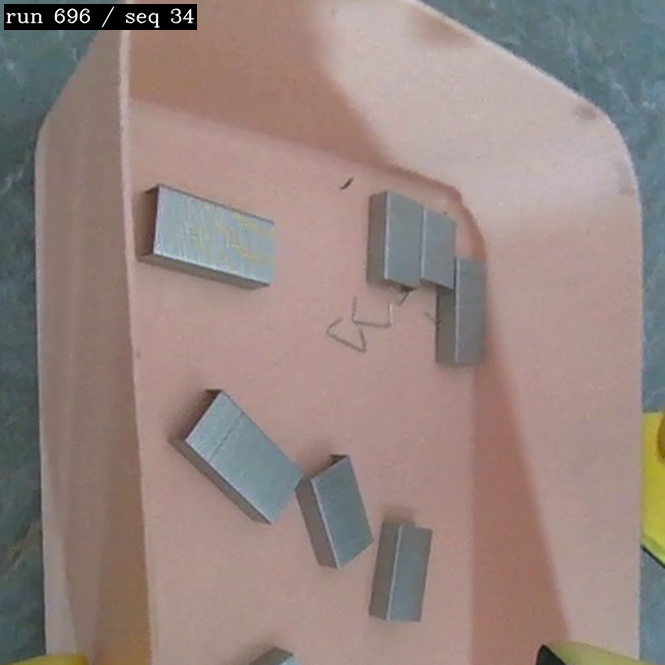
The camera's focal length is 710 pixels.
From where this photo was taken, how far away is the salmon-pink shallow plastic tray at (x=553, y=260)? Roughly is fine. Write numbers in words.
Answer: Seventeen centimetres.
